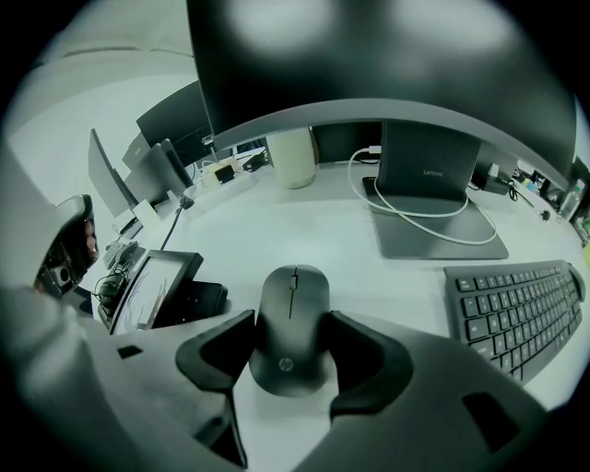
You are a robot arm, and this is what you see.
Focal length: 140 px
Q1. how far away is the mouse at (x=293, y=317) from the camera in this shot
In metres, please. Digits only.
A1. 0.083

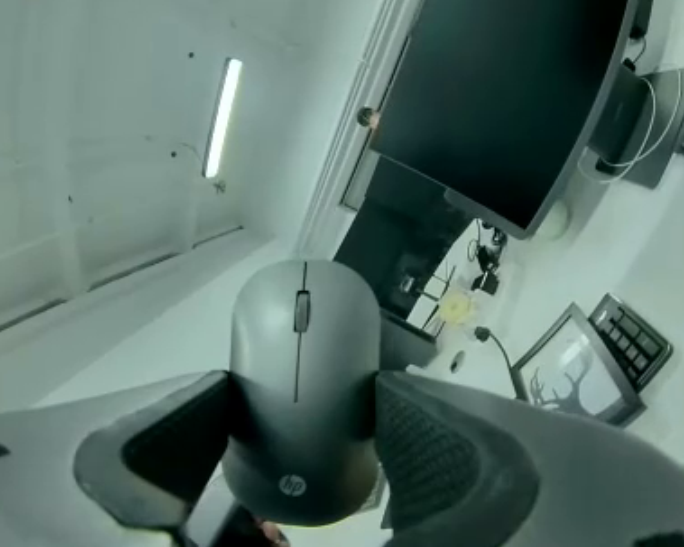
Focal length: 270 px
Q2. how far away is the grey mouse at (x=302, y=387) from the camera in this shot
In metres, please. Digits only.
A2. 0.102

